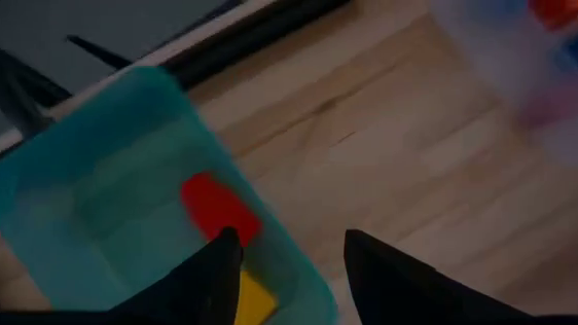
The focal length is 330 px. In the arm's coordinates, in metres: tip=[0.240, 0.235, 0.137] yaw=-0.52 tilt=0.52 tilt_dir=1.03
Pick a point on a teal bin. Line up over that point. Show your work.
Teal bin: at (69, 206)
Spot straight below the gripper: (279, 246)
Gap right in the picture ≈ -0.155 m
Gap up in the picture ≈ 0.029 m
Picture right, in the arm's axes = (cos(yaw), sin(yaw)) = (cos(-0.52), sin(-0.52)) = (0.868, -0.497)
Picture up, in the arm's axes = (-sin(yaw), cos(yaw)) = (0.497, 0.868)
Move = gap right · picture right + gap up · picture up = -0.155 · (0.868, -0.497) + 0.029 · (0.497, 0.868) = (-0.120, 0.102) m
Goal = tip + move = (0.240, 0.235) + (-0.120, 0.102) = (0.120, 0.337) m
Length of the move = √((-0.120)² + 0.102²) = 0.157 m
Lined up before the move (within 0.02 m)? 0.157 ≥ 0.02, so no
